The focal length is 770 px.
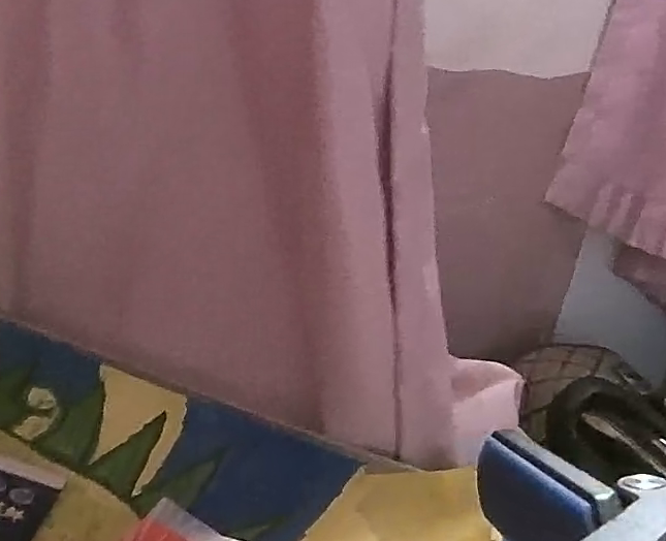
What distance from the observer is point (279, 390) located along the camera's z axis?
16.41 inches

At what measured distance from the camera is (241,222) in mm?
410

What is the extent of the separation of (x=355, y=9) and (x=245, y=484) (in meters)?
0.24

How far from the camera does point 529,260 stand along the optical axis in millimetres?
639

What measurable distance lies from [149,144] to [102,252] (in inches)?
2.66

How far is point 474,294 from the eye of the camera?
0.63m

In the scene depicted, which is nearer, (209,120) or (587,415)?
(209,120)

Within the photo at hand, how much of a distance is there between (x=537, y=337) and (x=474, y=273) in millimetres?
102

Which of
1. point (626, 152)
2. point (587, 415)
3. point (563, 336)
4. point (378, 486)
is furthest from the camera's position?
point (563, 336)

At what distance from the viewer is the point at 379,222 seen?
1.205 feet

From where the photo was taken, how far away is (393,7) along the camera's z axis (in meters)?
0.35

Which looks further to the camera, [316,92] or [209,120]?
[209,120]

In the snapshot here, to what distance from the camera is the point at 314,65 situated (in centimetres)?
33.5

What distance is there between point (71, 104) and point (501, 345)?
1.370ft

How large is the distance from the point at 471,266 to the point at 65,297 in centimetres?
32.7

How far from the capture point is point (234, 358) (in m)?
0.42

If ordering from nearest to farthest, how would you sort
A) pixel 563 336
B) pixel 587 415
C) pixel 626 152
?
pixel 587 415 < pixel 626 152 < pixel 563 336

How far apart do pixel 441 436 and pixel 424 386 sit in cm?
3.0

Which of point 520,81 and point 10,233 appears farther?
point 520,81

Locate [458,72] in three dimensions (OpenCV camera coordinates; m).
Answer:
(0.096, -0.146, 0.558)

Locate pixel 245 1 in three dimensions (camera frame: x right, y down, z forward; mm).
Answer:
(-43, -138, 379)

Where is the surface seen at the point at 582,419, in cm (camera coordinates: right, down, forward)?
(18.2, 10.7, 53.0)

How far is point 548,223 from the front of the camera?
0.63 m
